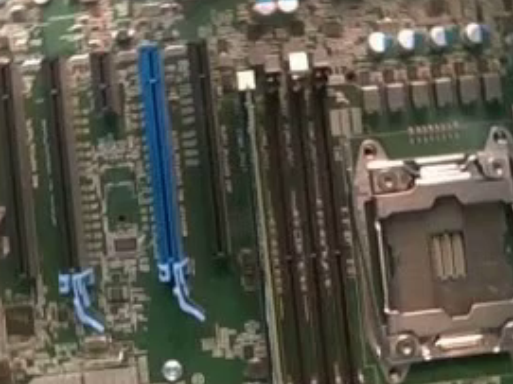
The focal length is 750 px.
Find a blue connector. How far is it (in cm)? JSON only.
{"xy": [169, 243], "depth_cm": 30.8}
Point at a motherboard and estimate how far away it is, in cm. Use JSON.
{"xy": [228, 171], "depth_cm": 31.8}
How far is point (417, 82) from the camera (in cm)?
31.7
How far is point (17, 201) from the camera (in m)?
0.306
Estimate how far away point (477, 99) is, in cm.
32.0
